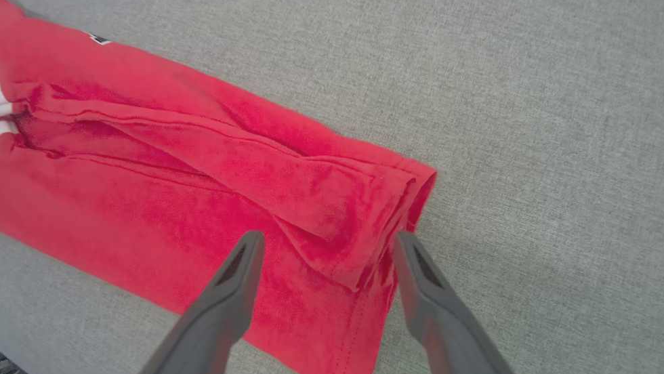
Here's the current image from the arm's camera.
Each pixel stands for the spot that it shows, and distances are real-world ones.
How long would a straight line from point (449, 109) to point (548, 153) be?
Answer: 0.057m.
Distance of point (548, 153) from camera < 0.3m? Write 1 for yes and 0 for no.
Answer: 1
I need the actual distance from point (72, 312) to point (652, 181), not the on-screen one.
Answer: 0.344m.
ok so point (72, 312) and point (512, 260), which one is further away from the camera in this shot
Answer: Point (72, 312).
